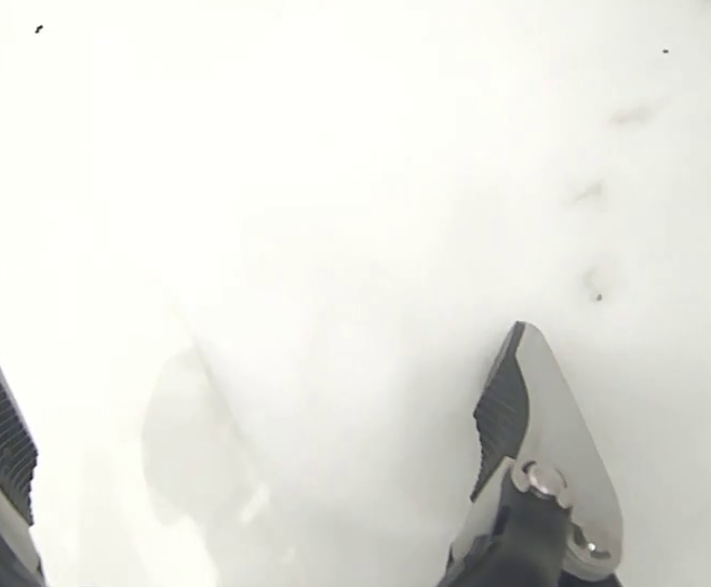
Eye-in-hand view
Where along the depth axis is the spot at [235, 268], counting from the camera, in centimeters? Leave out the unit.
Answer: 16.0
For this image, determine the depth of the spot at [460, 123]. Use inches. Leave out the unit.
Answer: 5.9
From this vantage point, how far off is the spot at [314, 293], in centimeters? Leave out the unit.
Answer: 15.1
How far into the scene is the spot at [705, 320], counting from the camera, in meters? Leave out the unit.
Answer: 0.126
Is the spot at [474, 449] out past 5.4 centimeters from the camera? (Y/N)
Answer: Y
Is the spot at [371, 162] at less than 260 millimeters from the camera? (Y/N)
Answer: Y
